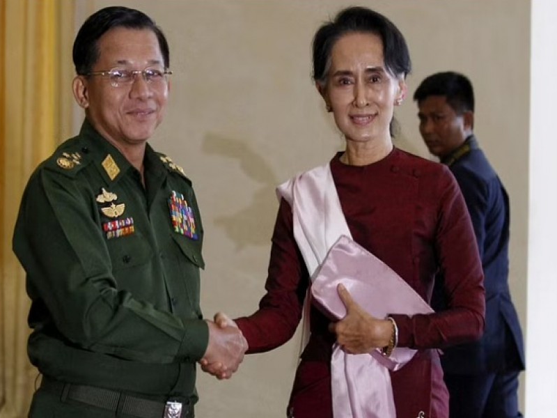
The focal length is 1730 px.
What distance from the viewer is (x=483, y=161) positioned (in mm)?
5790

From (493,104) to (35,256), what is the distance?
8.83 ft

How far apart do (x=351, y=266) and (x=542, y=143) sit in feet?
7.45

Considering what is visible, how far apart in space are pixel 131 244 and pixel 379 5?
2.37m

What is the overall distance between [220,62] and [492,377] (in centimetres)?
137

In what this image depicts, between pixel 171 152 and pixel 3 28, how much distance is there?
820mm

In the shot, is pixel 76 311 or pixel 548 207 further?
pixel 548 207

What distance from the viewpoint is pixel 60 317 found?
348cm

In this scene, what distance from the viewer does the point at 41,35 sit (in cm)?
582

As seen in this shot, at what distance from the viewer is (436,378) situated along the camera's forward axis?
3.66 m

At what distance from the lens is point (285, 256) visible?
385cm

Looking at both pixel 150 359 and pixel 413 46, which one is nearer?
pixel 150 359

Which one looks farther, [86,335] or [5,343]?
[5,343]

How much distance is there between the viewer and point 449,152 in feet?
18.8

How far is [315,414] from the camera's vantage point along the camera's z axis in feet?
12.0

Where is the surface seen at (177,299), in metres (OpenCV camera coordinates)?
(-0.22, 0.20, 3.75)

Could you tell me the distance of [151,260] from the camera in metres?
3.68

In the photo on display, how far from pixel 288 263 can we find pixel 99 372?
0.53 metres

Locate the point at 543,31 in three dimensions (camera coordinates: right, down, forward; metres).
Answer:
(0.89, -0.59, 5.82)

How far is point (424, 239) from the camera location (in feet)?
11.9

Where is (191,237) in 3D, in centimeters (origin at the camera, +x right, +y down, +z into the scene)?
(-20, 6, 396)
